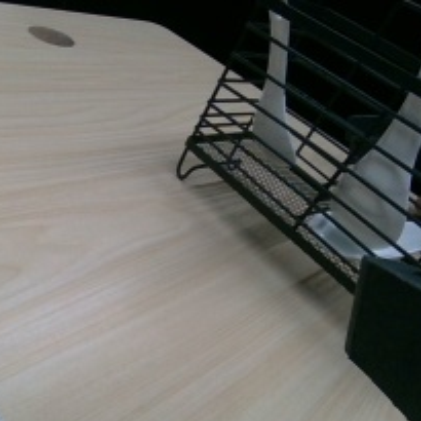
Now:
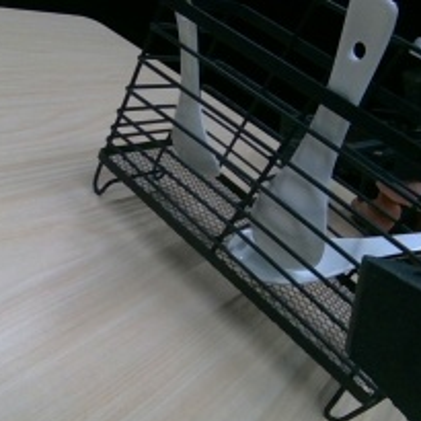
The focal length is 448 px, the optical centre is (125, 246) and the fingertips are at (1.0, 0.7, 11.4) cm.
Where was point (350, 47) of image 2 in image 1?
out of view
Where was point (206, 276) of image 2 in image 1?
[282, 256]
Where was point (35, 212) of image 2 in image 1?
[130, 190]
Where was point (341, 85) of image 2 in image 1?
out of view
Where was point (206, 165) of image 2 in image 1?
[290, 152]
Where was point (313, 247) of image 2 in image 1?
[394, 226]
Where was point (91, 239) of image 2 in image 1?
[179, 216]
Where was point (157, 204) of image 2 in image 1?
[242, 186]
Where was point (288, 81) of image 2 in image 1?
[377, 72]
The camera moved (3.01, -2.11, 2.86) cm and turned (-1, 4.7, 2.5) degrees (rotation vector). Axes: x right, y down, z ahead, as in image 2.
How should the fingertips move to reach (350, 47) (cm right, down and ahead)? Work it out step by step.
In image 1: out of view, so can't triangulate
Depth ≈ 16.6 cm
Right of the camera = (x - centre x) × depth / focal length = (350 - 125) × 16.6 / 448 = 8.3 cm
Down from the camera = (y - centre y) × depth / focal length = (47 - 246) × 16.6 / 448 = -7.4 cm
Offset = (right, down, depth) - fingertips = (8.3, -7.4, 16.6) - (1.0, 0.7, 11.4) = (7.3, -8.1, 5.2) cm
Between the fingers? no
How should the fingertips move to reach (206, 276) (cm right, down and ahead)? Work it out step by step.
In image 1: (282, 256)
Lens distortion: small
With the camera's turn undone = (282, 256) rotated by (1, -4.7, -2.5) degrees = (242, 242)
Parallax in x = 242 - 206 = 36 px
Pixels from centre = 242 - 125 = 117 px
Depth = (focal length × move right - pixels from centre × move ahead) / parallax = (448 × 3.01 - 117 × 2.86) / 36 = (1348.48 - 334.62) / 36 = 1013.86 / 36 = 28.2 cm
Right of the camera = (x - centre x) × depth / focal length = (206 - 125) × 28.2 / 448 = 5.1 cm
Down from the camera = (y - centre y) × depth / focal length = (276 - 246) × 28.2 / 448 = 1.9 cm
Offset = (right, down, depth) - fingertips = (5.1, 1.9, 28.2) - (1.0, 0.7, 11.4) = (4.1, 1.2, 16.8) cm
Between the fingers? no
